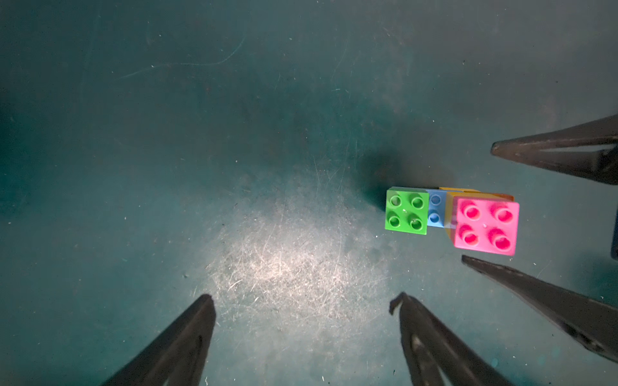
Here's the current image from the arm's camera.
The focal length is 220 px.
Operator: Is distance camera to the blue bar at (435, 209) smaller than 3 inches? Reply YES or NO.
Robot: NO
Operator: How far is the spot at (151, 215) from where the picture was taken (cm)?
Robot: 18.4 centimetres
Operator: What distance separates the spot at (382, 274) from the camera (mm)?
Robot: 234 millimetres
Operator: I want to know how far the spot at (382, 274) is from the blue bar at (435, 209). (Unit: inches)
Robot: 3.6 inches
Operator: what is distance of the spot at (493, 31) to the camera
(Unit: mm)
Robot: 243 millimetres
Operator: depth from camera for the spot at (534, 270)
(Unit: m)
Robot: 0.279 metres
